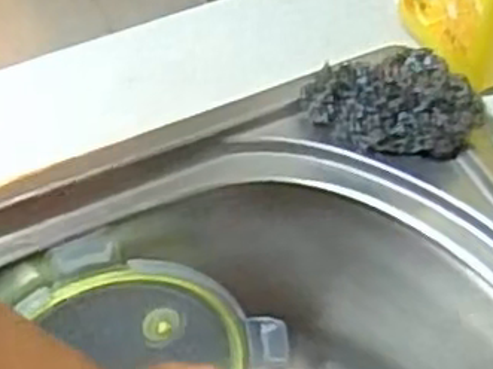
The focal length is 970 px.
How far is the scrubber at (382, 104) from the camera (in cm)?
54.2
